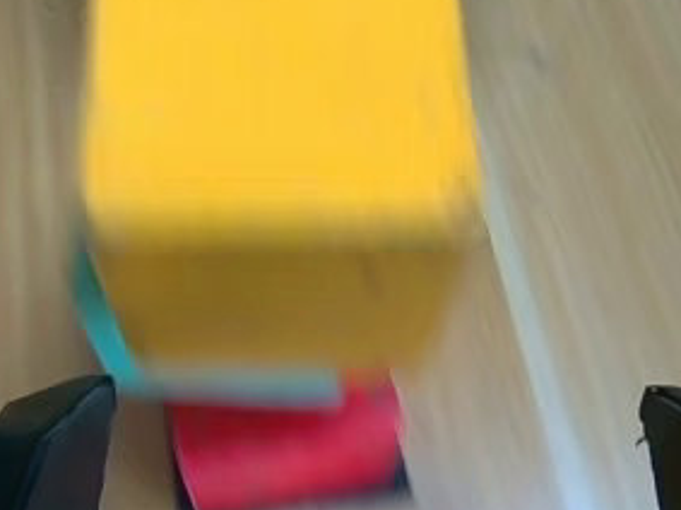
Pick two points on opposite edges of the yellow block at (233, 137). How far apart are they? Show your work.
Real span ≈ 3.8 cm
Edges: (85, 137), (475, 137)
Apparent span = 475 - 85 = 390 px
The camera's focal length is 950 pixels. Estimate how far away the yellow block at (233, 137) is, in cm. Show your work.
Depth = focal length · real span / apparent span = 950 · 3.8 / 390 = 9.3 cm
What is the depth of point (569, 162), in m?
0.228
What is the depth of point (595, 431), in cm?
20.1
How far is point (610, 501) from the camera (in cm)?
19.5
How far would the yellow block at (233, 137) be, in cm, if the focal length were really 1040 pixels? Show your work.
Depth = focal length · real span / apparent span = 1040 · 3.8 / 390 = 10.1 cm
